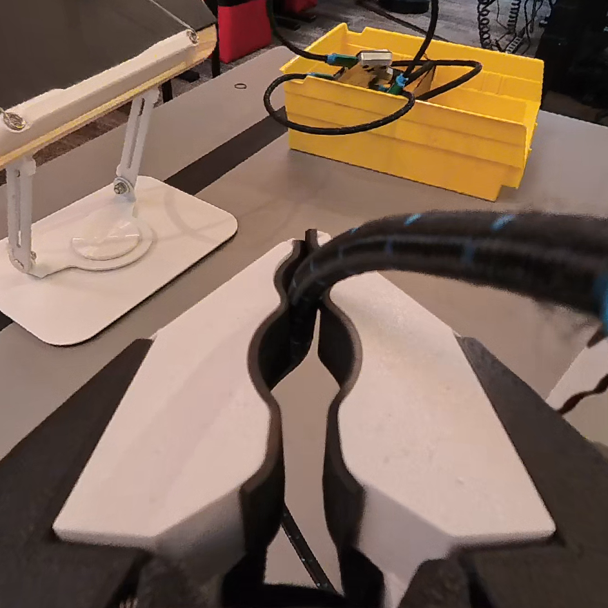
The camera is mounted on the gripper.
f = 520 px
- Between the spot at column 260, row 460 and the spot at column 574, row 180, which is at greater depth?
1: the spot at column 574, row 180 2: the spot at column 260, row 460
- 1
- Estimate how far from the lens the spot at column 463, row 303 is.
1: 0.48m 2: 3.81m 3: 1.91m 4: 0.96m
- 1
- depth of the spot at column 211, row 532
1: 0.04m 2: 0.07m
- 2
